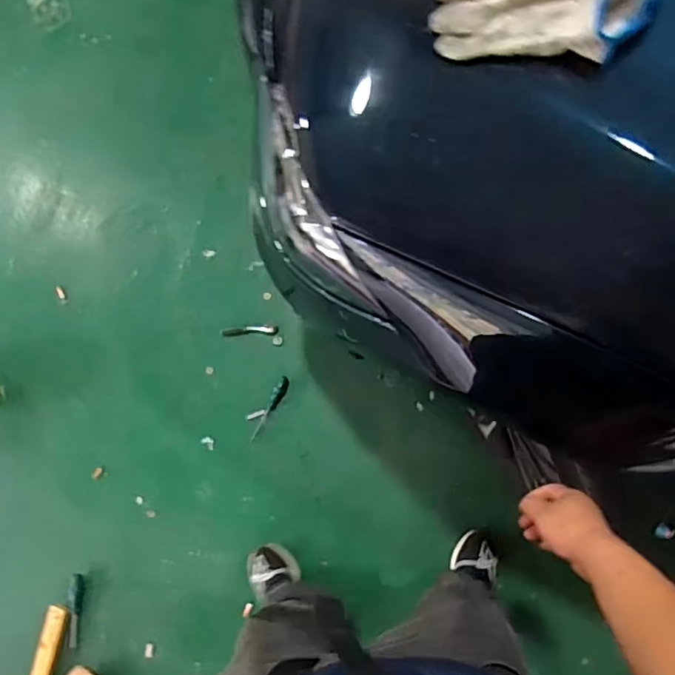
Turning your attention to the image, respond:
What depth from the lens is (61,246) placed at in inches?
64.69

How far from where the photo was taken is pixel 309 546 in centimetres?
135.2

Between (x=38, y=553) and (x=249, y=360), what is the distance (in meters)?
0.784

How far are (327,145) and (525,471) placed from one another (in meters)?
0.682

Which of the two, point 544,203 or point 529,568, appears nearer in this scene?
point 544,203

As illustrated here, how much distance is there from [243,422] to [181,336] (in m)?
0.282

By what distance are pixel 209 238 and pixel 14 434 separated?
29.07 inches

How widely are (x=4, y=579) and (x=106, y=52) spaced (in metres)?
1.450

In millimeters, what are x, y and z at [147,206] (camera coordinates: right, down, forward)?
(-490, -329, 1610)

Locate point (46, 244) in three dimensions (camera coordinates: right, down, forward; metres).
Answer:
(-0.773, -0.232, 1.652)

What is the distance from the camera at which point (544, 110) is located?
61.7 centimetres

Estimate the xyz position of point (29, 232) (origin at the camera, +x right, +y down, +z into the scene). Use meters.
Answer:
(-0.821, -0.265, 1.667)

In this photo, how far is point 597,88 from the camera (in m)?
0.579

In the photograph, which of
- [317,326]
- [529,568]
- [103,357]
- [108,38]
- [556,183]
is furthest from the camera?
[108,38]

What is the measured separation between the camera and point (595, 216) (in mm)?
593

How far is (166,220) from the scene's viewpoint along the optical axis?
5.224 ft

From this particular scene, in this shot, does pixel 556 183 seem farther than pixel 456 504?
No

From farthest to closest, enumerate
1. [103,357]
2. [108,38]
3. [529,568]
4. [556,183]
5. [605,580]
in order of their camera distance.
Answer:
1. [108,38]
2. [103,357]
3. [529,568]
4. [556,183]
5. [605,580]

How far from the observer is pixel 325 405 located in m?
1.416

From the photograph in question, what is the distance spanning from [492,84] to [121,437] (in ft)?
4.085

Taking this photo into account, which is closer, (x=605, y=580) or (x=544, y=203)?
(x=605, y=580)

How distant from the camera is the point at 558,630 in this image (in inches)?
46.53

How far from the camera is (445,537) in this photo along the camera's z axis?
4.277 ft
